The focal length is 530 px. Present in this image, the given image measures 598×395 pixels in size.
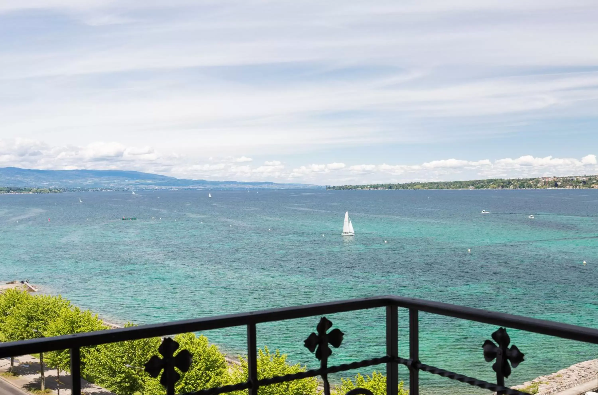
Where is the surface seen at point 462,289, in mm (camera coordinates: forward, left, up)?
(58094, -17908, -10141)

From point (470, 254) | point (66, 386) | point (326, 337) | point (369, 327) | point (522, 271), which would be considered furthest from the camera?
point (470, 254)

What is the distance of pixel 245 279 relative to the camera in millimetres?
65250

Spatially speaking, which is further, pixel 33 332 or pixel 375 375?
pixel 33 332

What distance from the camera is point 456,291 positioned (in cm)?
5741

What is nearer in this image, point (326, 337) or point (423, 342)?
point (326, 337)

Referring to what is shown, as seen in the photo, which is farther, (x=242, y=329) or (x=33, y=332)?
(x=242, y=329)

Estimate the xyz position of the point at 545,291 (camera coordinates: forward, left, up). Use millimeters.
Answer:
(57250, -26683, -10166)

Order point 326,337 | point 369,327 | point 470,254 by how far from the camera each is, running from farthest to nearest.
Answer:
point 470,254, point 369,327, point 326,337

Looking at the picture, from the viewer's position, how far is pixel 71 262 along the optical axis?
7931cm

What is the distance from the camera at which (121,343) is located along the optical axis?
38.0m

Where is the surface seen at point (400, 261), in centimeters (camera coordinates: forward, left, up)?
(7381, -1422, -899)

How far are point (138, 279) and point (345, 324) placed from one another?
30.7 metres

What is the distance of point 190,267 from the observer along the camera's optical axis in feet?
240

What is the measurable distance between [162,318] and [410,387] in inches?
2038

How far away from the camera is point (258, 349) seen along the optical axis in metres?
40.8

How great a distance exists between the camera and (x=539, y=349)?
43.5 metres

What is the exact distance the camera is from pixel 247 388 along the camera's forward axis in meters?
2.29

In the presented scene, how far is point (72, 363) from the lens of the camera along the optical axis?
2.04 metres

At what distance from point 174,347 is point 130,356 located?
35.5 meters

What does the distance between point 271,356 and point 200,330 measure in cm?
3264

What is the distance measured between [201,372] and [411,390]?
3140 cm

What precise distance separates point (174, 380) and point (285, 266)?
70.2 m
